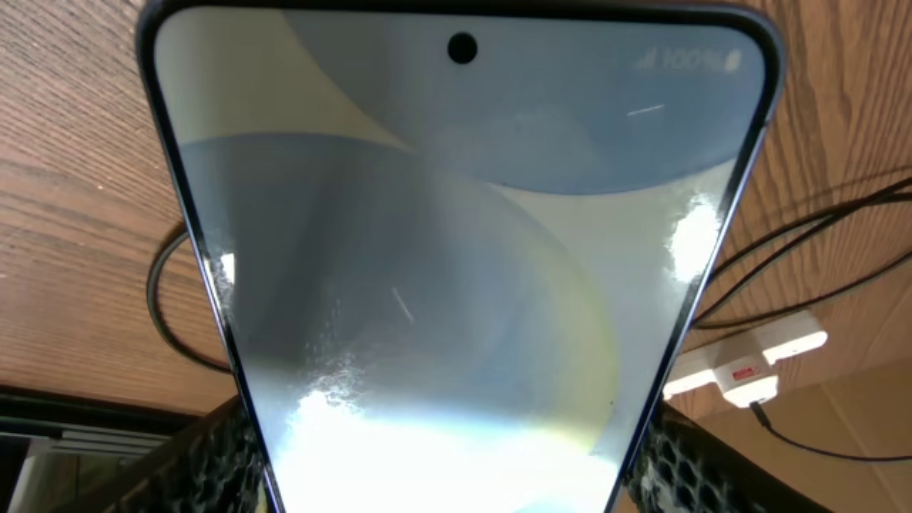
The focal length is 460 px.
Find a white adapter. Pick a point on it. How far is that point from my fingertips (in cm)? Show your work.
Where the fingertips would meet: pixel (452, 421), depth ≈ 9.5 cm
White adapter: pixel (733, 362), depth ≈ 43.9 cm
Forward = object depth - fingertip depth = 43.9 - 9.5 = 34.4 cm
Right of the fingertips ≈ 26.4 cm
Down from the fingertips ≈ 6.7 cm
Distance = √(forward² + right² + down²) = √(34.4² + 26.4² + 6.7²) = 43.9 cm
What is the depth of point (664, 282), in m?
0.067
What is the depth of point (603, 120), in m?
0.056
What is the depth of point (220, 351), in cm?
30.1
